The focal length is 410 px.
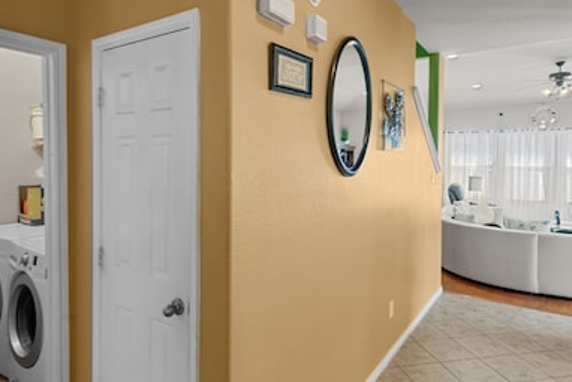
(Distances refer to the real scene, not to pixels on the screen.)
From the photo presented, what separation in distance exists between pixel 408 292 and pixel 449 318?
2.55 feet

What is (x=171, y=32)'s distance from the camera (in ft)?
4.93

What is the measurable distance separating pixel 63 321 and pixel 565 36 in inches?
167

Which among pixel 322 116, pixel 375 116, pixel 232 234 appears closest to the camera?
pixel 232 234

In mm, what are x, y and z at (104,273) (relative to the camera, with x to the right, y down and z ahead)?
(-798, 356, 1850)

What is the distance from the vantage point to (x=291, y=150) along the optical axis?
5.46ft

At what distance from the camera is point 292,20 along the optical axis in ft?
5.06

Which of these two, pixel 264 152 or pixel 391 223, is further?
pixel 391 223

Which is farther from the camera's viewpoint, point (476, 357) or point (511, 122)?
point (511, 122)

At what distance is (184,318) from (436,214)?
304 centimetres

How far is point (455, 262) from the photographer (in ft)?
16.4

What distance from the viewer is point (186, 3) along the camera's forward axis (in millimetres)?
1448

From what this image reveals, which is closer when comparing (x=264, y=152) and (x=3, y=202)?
(x=264, y=152)

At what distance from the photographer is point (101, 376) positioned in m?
1.89

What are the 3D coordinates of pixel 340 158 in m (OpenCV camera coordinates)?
(0.27, -0.17, 2.00)

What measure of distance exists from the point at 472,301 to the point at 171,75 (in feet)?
12.4

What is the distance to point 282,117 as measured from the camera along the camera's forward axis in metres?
1.60

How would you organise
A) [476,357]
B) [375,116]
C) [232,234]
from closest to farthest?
[232,234] < [375,116] < [476,357]

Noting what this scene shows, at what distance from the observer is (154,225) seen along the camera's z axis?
1629 millimetres

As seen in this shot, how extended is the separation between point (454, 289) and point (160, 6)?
4196mm

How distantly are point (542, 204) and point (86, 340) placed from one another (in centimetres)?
829

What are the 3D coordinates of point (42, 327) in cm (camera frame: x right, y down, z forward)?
(-121, 67, 213)

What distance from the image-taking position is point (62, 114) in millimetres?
1869
